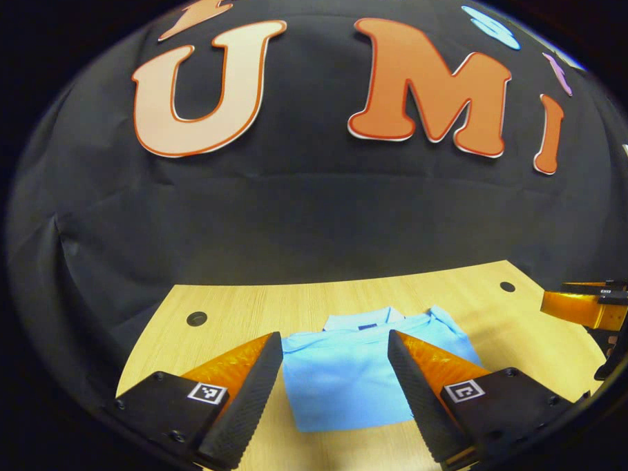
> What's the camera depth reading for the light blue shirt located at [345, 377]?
0.288m
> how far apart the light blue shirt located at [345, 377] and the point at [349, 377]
0.007m
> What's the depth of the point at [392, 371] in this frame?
0.292m
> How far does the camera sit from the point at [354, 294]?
0.522m
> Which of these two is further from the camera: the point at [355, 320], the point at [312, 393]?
the point at [355, 320]
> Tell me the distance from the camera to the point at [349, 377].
0.288m
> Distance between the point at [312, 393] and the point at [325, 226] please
0.359m
